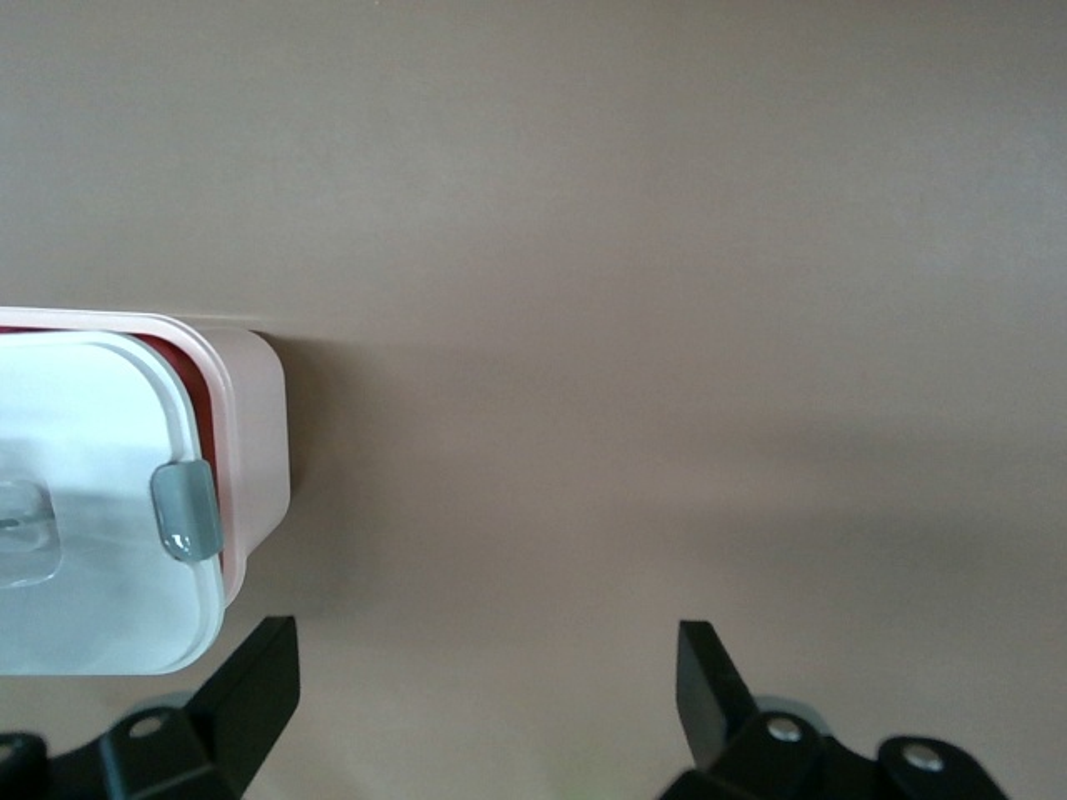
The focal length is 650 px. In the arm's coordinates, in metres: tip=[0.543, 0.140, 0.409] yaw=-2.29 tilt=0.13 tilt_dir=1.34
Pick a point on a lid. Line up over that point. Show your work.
Lid: at (109, 512)
Spot straight below the gripper: (572, 389)
Gap right in the picture ~ -0.288 m
Gap up in the picture ~ -0.050 m
Picture right, in the arm's axes = (cos(yaw), sin(yaw)) = (cos(-2.29), sin(-2.29)) = (-0.659, -0.752)
Picture up, in the arm's axes = (-sin(yaw), cos(yaw)) = (0.752, -0.659)
Move = gap right * picture right + gap up * picture up = -0.288 * (-0.659, -0.752) + (-0.050) * (0.752, -0.659) = (0.152, 0.250) m
Goal = tip + move = (0.543, 0.140) + (0.152, 0.250) = (0.695, 0.390) m
Length of the move = sqrt(0.152**2 + 0.250**2) = 0.293 m
Already lined up (within 0.02 m)? 0.293 >= 0.02, so no
